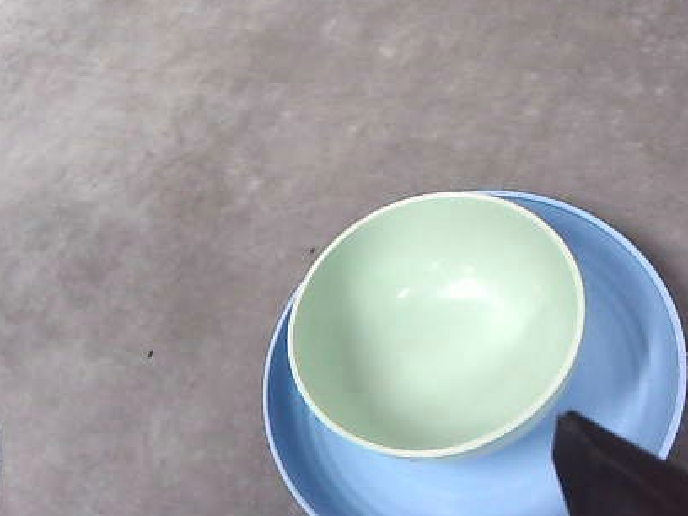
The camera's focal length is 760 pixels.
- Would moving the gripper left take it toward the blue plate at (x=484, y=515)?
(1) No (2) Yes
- 1
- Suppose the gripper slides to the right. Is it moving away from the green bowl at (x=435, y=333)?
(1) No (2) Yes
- 1
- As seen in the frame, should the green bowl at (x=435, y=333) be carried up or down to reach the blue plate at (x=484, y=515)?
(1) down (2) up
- 1
